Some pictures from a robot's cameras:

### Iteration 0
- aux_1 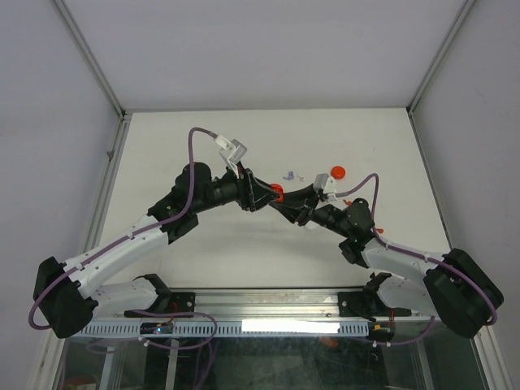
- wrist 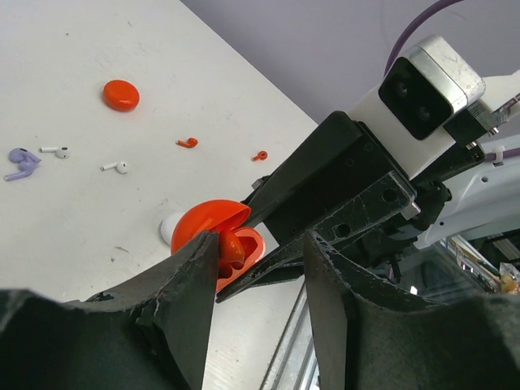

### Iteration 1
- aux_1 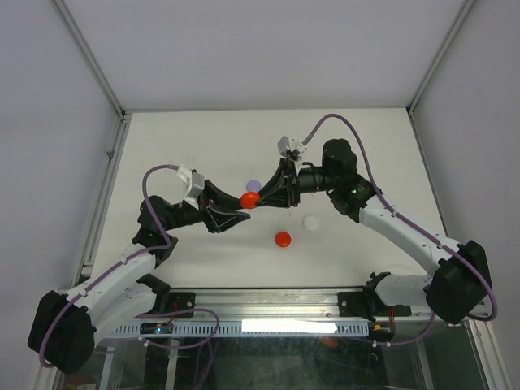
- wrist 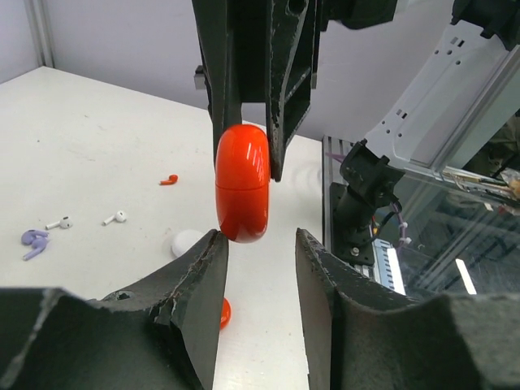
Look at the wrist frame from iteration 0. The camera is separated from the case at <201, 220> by 154 mm.
